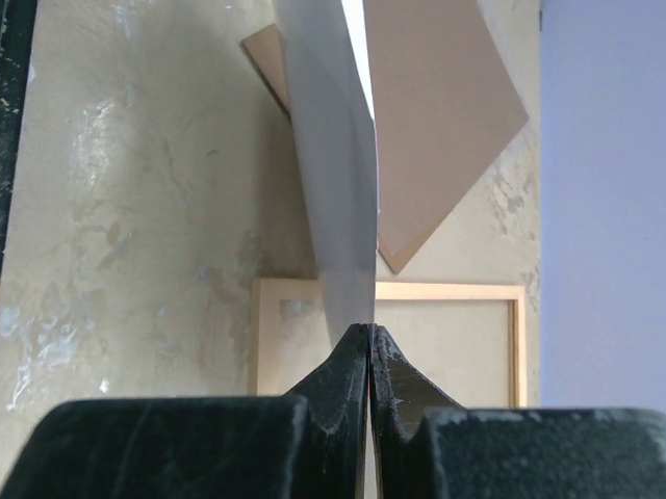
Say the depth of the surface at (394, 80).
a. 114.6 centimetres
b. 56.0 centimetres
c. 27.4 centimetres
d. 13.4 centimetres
b. 56.0 centimetres

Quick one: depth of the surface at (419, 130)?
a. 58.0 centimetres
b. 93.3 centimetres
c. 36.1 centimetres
a. 58.0 centimetres

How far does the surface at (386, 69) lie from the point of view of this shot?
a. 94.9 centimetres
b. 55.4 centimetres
b. 55.4 centimetres

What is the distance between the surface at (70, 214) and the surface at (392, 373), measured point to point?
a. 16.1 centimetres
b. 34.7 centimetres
b. 34.7 centimetres

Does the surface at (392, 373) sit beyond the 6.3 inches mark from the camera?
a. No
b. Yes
a. No

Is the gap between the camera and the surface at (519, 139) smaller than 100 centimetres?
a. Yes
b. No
a. Yes

